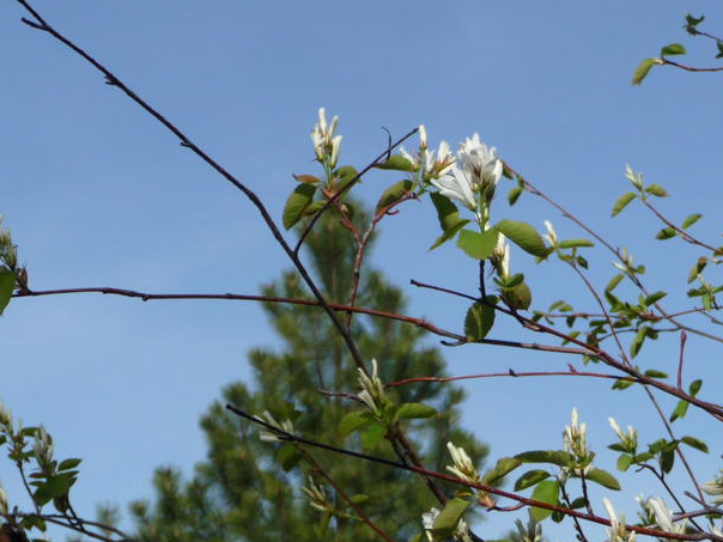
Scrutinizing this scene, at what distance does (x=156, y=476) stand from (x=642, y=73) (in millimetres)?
10413

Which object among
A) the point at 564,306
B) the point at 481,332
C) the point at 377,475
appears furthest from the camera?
the point at 377,475

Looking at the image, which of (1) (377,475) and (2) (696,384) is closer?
(2) (696,384)

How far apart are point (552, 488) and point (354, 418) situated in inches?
14.3

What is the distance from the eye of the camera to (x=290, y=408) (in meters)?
1.88

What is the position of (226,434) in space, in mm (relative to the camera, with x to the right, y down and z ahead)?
(-1724, 2105, 12145)

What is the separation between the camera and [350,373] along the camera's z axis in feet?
38.3

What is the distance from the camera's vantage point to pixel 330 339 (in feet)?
39.9

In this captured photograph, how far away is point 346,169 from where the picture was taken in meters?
1.73

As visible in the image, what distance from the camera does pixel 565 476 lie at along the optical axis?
5.51ft

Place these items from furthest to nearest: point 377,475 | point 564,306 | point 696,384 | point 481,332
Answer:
1. point 377,475
2. point 564,306
3. point 696,384
4. point 481,332

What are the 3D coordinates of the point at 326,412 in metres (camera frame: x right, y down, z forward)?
(-0.41, 1.66, 11.08)

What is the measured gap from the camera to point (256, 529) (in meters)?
11.2

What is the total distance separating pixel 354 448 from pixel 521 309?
969cm

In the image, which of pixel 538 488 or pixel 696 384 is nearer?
pixel 538 488

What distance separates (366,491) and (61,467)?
349 inches

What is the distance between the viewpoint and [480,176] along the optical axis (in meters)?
1.45

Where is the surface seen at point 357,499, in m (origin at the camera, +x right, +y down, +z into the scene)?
(-0.01, 0.48, 1.99)

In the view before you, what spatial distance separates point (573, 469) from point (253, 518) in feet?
32.9

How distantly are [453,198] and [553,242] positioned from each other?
65 cm

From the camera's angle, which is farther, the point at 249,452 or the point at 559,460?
the point at 249,452

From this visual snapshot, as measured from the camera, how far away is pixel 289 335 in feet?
39.9

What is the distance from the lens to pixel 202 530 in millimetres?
11900
